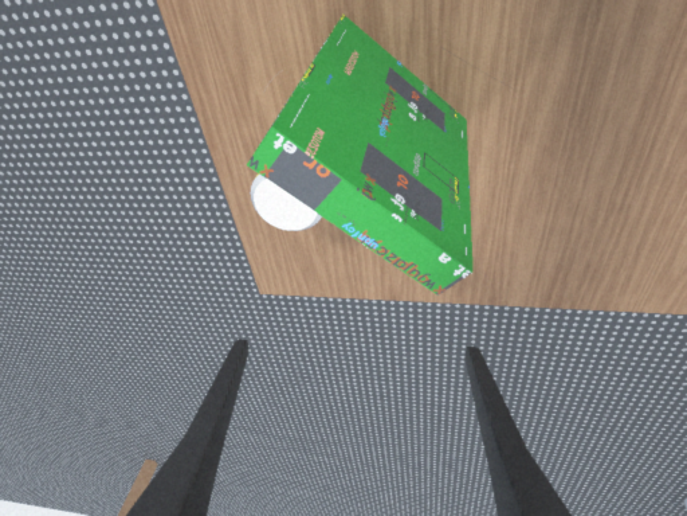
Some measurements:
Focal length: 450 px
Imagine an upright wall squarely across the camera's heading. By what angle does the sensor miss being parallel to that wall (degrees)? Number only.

46

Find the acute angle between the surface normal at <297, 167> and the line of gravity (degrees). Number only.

0

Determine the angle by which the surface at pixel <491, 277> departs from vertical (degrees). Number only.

90

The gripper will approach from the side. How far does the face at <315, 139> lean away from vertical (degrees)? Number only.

0

